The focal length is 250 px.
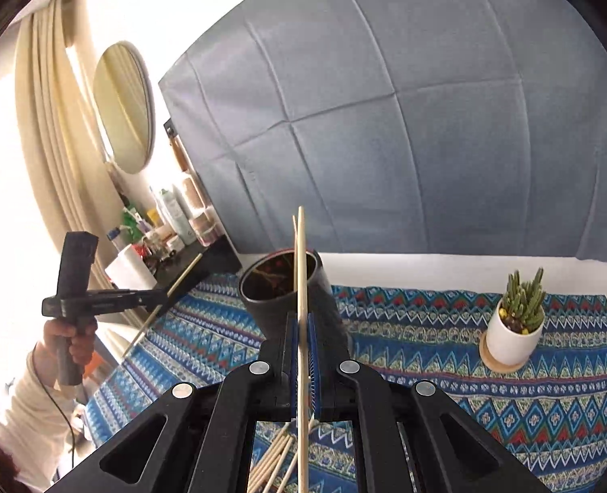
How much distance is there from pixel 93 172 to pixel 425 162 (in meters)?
1.338

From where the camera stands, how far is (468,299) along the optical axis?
331mm

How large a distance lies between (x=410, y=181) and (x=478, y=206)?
5.09 inches

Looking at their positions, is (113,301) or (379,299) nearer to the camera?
(113,301)

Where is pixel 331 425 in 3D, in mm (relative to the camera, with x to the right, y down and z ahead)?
(36, 222, 250)

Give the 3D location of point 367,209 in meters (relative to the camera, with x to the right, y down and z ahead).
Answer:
(0.125, -0.073, 0.467)

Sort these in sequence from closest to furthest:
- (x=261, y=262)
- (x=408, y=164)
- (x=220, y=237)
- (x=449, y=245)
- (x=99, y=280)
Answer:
1. (x=261, y=262)
2. (x=408, y=164)
3. (x=449, y=245)
4. (x=220, y=237)
5. (x=99, y=280)

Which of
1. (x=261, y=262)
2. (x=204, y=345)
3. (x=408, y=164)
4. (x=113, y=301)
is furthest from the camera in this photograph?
(x=204, y=345)

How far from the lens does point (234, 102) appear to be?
0.468m

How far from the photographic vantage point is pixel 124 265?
572 millimetres

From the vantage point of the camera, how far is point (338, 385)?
0.074 m

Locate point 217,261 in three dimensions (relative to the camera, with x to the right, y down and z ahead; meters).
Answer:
(-0.273, 0.047, 0.758)

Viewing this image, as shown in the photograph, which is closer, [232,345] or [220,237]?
[232,345]

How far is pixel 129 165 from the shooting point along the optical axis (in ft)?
2.815

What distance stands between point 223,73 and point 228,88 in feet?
0.138

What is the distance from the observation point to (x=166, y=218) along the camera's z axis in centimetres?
83.9

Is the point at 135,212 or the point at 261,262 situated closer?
the point at 261,262

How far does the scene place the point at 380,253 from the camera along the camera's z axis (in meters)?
0.514

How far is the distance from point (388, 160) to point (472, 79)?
0.686 feet

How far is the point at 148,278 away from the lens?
639 mm

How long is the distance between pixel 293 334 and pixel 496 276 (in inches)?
18.70

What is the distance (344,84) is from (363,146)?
115 millimetres

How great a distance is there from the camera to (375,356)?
32.2 cm
